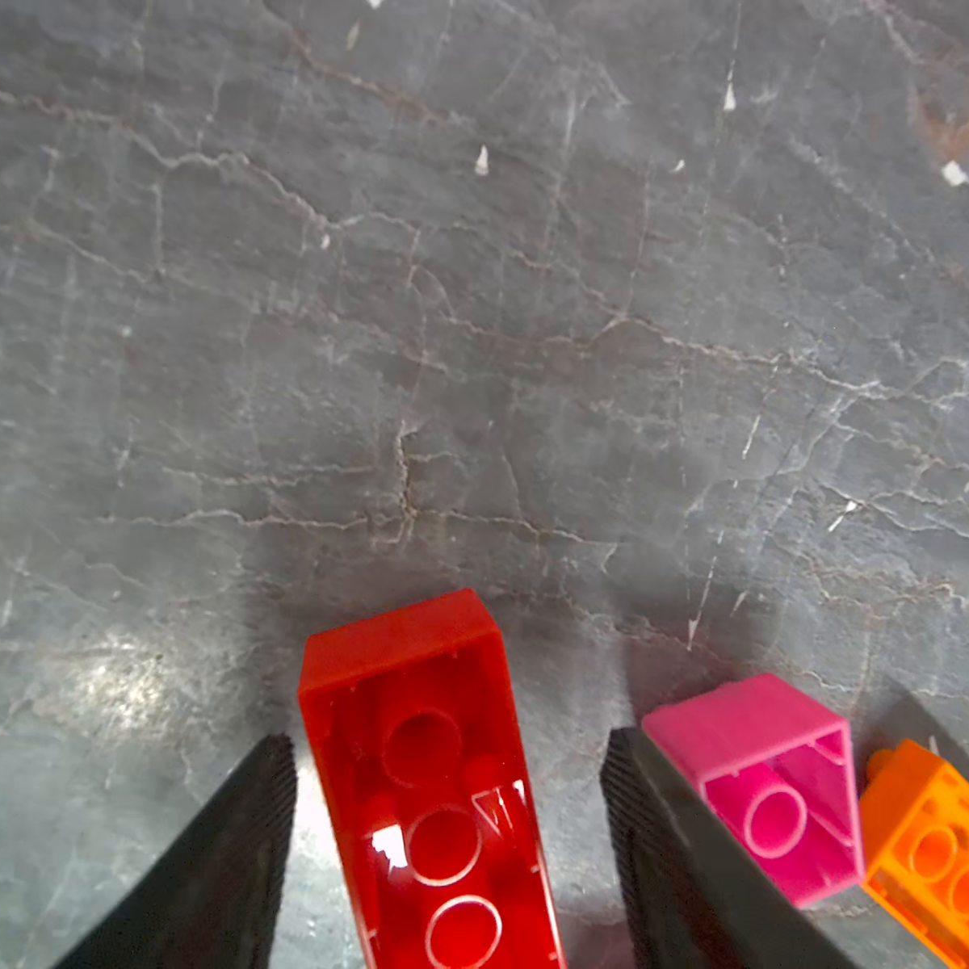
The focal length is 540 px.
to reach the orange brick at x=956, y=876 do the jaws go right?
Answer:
yes
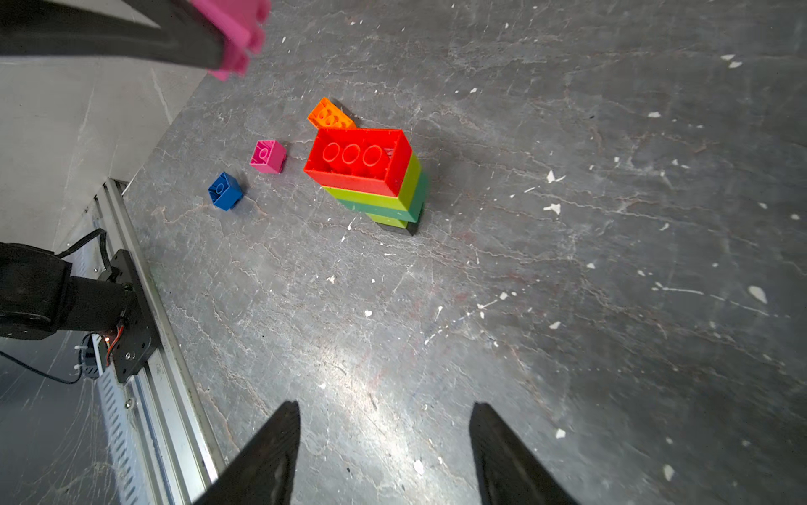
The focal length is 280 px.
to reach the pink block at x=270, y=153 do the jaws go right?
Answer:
no
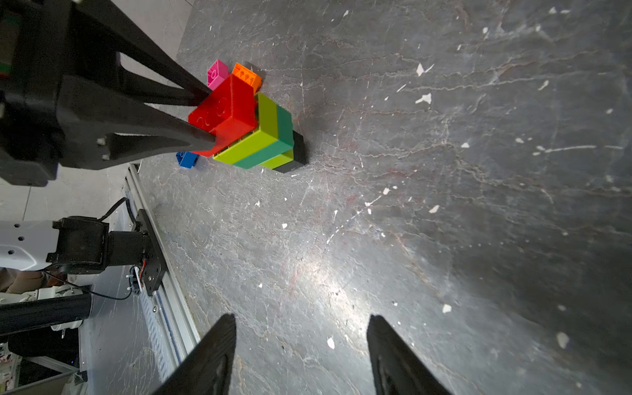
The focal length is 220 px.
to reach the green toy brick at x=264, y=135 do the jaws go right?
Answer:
no
